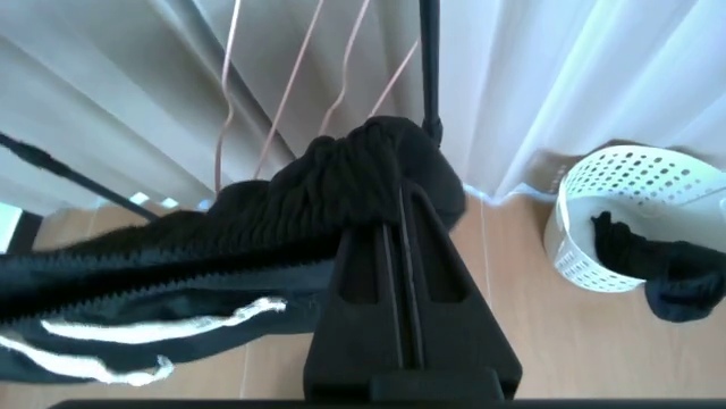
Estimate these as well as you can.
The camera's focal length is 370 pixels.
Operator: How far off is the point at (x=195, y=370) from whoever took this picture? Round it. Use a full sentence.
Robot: The point at (x=195, y=370) lies at roughly 49 in from the camera.
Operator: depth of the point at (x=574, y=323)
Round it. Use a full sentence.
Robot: The estimated depth of the point at (x=574, y=323) from the camera is 45 in.
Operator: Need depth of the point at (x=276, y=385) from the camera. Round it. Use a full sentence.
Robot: The distance between the camera and the point at (x=276, y=385) comes out to 47 in.
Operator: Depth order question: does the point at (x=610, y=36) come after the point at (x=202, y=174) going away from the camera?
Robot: nope
